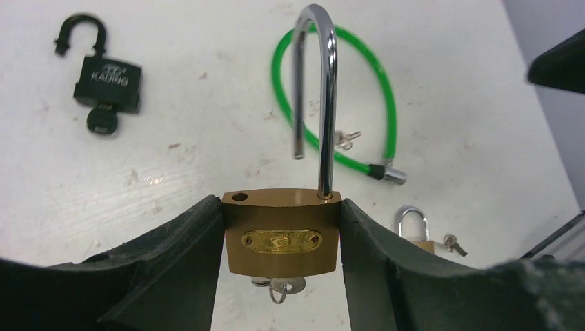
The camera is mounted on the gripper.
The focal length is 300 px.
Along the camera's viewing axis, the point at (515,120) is 57.4 cm out.
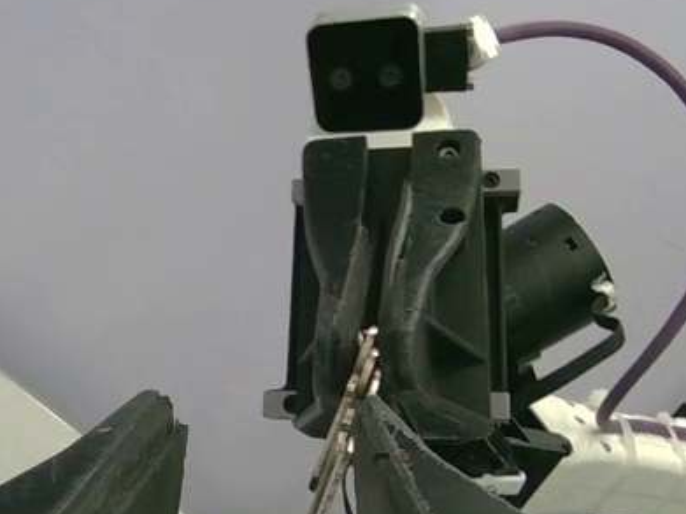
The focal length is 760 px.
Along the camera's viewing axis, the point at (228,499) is 85.1 cm out.
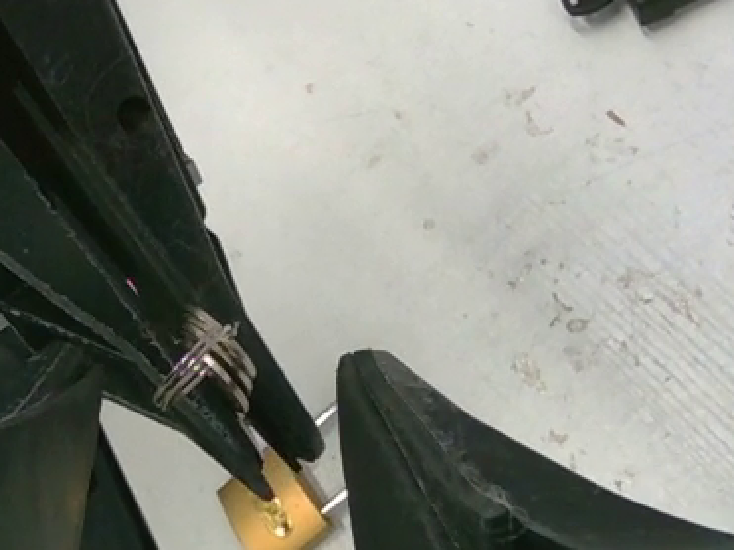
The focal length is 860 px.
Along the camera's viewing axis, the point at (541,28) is 50.4 cm out.
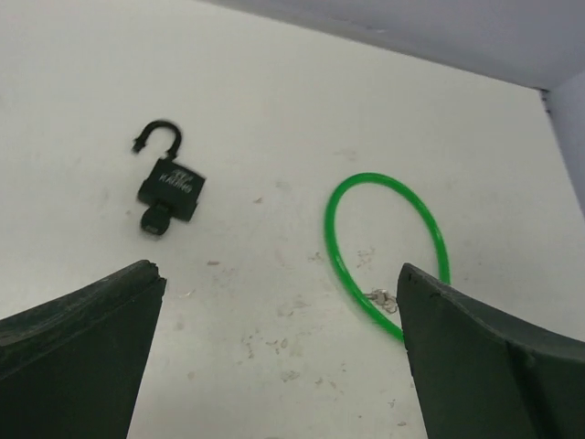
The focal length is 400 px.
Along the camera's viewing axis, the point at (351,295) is 46.8 cm out.
